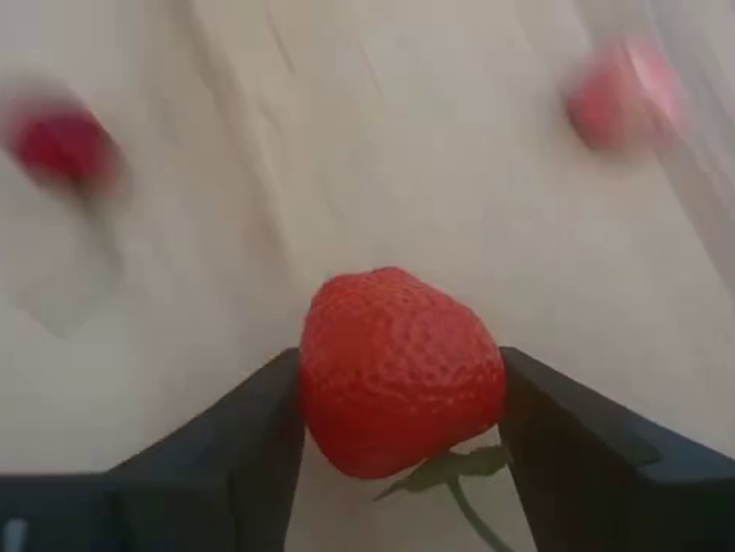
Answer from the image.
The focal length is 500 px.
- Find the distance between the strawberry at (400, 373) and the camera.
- 8.2 centimeters
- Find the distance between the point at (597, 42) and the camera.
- 15.4 centimeters
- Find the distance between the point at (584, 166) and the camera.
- 14.3 centimeters
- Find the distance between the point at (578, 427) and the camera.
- 7.2 centimeters
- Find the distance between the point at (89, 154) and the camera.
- 12.5 centimeters
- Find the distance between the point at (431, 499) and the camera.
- 11.8 centimeters
